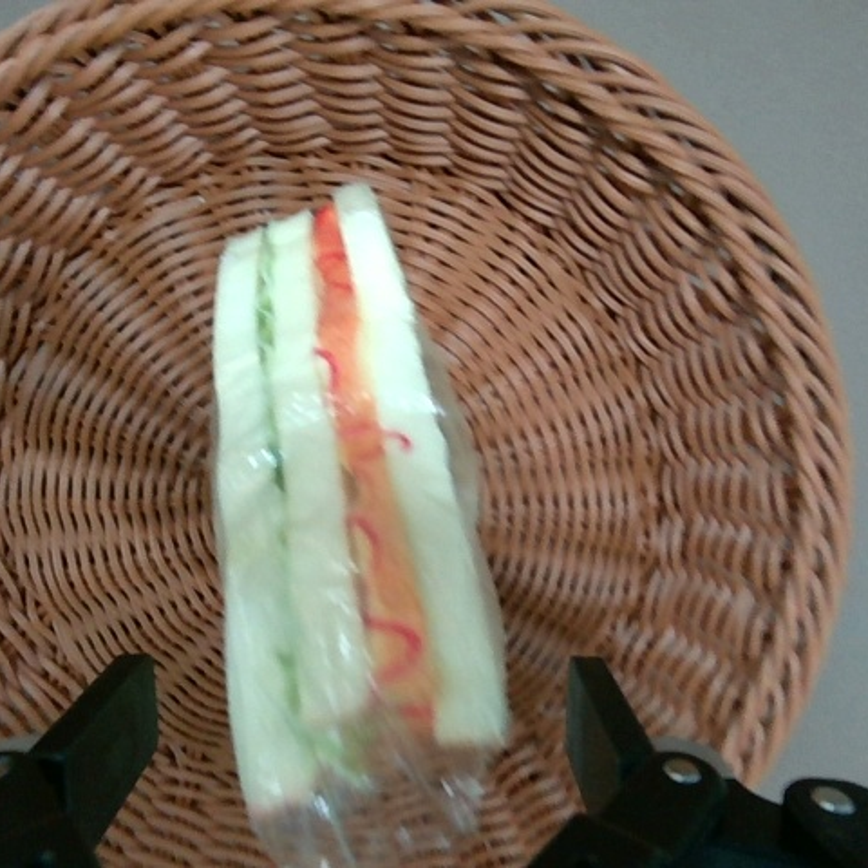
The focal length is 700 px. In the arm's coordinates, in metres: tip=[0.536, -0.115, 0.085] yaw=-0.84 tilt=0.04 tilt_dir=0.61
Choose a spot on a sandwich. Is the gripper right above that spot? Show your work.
Sandwich: at (353, 523)
Spot straight below the gripper: (367, 667)
Gap right in the picture ≈ 0.000 m
Gap up in the picture ≈ 0.040 m
Picture right, in the arm's axes = (cos(yaw), sin(yaw)) = (cos(-0.84), sin(-0.84)) = (0.667, -0.745)
Picture up, in the arm's axes = (-sin(yaw), cos(yaw)) = (0.745, 0.667)
Move = gap right · picture right + gap up · picture up = 0.000 · (0.667, -0.745) + 0.040 · (0.745, 0.667) = (0.030, 0.027) m
New position = tip + move = (0.536, -0.115) + (0.030, 0.027) = (0.566, -0.088) m
Distance to move = √(0.030² + 0.027²) = 0.040 m
Lined up (within 0.02 m)? 0.040 ≥ 0.02, so no
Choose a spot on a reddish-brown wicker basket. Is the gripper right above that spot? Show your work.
Reddish-brown wicker basket: at (650, 364)
Spot straight below the gripper: (367, 667)
Gap right in the picture ≈ 0.087 m
Gap up in the picture ≈ 0.068 m
Picture right, in the arm's axes = (cos(yaw), sin(yaw)) = (cos(-0.84), sin(-0.84)) = (0.667, -0.745)
Picture up, in the arm's axes = (-sin(yaw), cos(yaw)) = (0.745, 0.667)
Move = gap right · picture right + gap up · picture up = 0.087 · (0.667, -0.745) + 0.068 · (0.745, 0.667) = (0.109, -0.019) m
New position = tip + move = (0.536, -0.115) + (0.109, -0.019) = (0.645, -0.134) m
Distance to move = √(0.109² + (-0.019)²) = 0.111 m
Lined up (within 0.02 m)? 0.111 ≥ 0.02, so no
